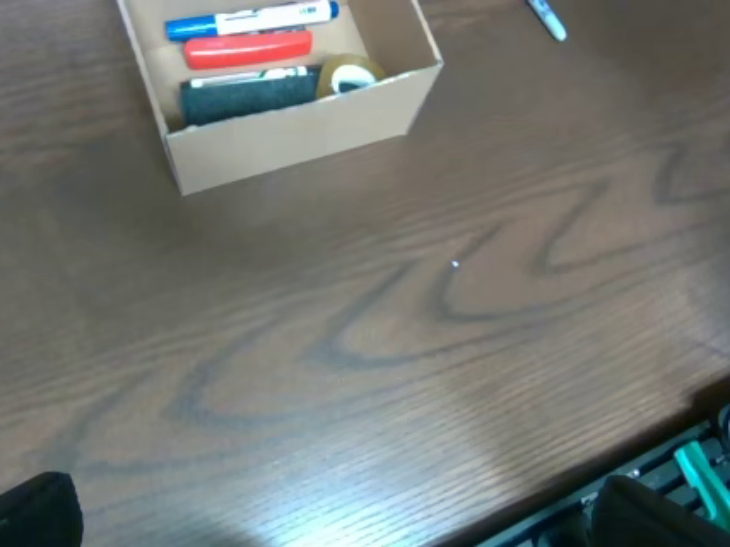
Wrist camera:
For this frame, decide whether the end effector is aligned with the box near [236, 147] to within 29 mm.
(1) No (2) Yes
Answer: (1)
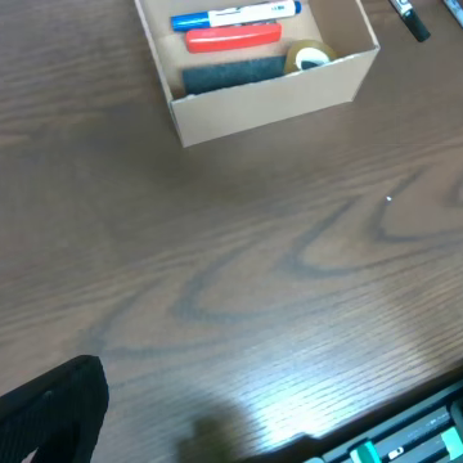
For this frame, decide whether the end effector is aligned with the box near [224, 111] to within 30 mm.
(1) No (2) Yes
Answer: (1)
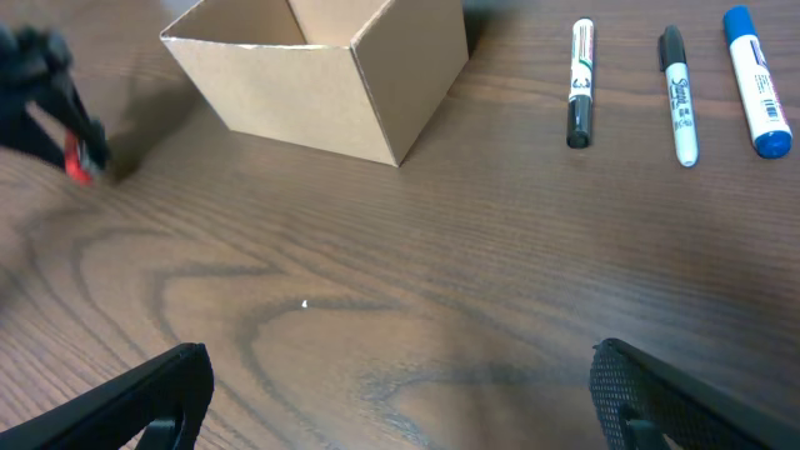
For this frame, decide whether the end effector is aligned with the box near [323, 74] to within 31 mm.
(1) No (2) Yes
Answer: (1)
